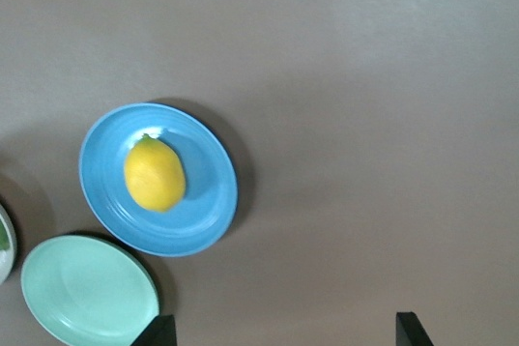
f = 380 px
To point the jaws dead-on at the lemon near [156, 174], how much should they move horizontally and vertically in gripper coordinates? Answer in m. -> 0.158 m to the left, then 0.040 m up
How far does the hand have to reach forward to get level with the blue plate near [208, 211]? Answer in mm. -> roughly 313 mm
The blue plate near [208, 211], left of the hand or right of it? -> left
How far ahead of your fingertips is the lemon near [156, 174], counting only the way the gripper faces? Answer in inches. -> roughly 10.0 in
